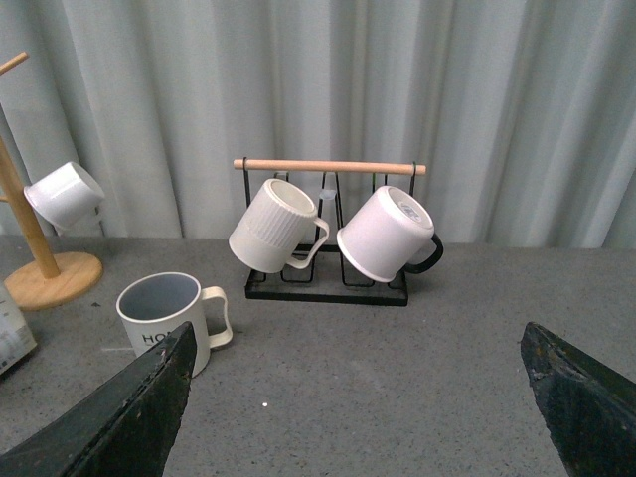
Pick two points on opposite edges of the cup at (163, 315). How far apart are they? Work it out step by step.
Physical size ≈ 13.3 cm
Endpoints: (117, 299), (229, 339)
Size in pixels = √((229 - 117)² + (339 - 299)²) = 119 px
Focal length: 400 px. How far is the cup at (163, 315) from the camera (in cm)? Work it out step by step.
Distance from the camera = focal length × physical size / size in pixels = 400 × 13.3 / 119 = 44.7 cm
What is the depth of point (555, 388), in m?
0.09
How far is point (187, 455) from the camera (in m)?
0.36
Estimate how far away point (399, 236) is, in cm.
45.1
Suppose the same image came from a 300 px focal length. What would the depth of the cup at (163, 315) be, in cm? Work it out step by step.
Distance from the camera = focal length × physical size / size in pixels = 300 × 13.3 / 119 = 33.5 cm
